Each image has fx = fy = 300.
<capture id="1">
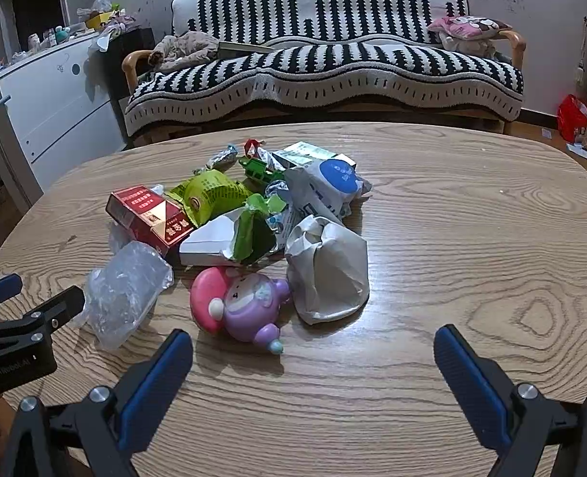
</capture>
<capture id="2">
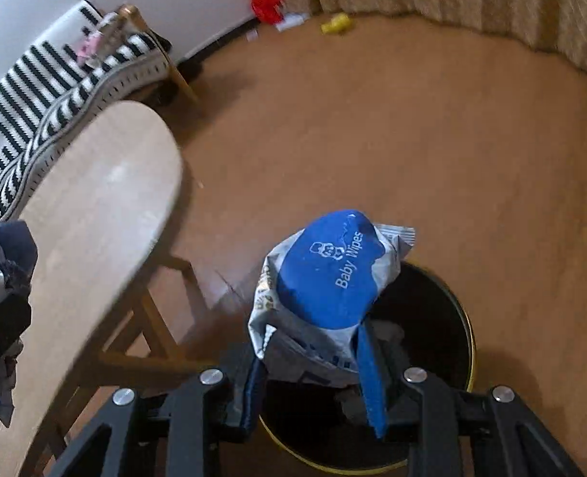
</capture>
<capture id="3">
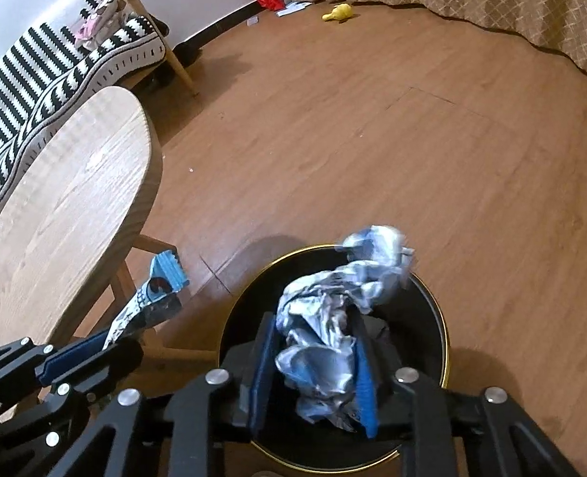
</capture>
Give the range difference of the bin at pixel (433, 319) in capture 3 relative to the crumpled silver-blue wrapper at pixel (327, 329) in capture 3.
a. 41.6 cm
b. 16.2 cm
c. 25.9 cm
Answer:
b
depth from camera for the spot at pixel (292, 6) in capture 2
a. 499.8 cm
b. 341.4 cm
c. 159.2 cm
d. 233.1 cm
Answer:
c
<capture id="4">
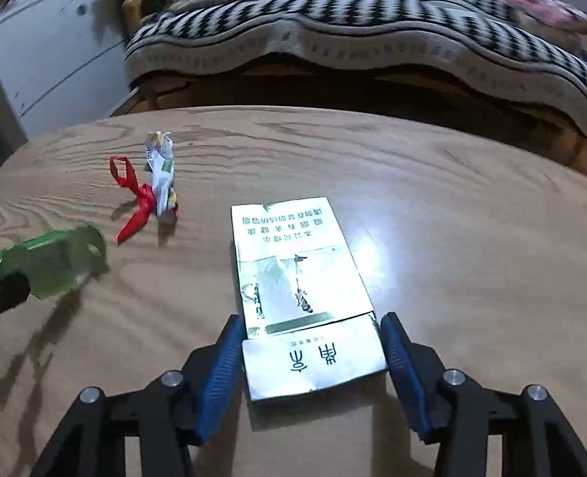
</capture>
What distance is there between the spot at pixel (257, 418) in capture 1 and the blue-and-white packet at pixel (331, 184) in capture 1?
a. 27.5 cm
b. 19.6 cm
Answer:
b
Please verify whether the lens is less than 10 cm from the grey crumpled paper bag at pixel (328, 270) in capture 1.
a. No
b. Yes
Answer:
a
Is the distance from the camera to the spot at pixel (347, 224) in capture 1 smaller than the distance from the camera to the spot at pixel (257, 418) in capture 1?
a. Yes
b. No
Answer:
b
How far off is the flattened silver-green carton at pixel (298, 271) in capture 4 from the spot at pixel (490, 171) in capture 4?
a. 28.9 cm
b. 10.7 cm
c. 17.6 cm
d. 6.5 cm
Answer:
c
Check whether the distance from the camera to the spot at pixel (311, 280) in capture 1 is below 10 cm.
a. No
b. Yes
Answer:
a
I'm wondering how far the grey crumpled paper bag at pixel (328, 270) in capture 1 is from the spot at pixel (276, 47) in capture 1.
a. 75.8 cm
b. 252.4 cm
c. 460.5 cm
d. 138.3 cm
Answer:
d
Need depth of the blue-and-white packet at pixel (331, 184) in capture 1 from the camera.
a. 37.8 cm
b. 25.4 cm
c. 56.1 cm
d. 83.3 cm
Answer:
b
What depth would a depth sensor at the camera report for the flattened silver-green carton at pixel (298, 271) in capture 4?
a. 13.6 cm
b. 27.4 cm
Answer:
a
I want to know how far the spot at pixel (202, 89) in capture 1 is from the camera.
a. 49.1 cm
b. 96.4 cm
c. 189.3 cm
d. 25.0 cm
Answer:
b
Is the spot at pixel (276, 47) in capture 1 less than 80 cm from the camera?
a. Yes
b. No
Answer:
b
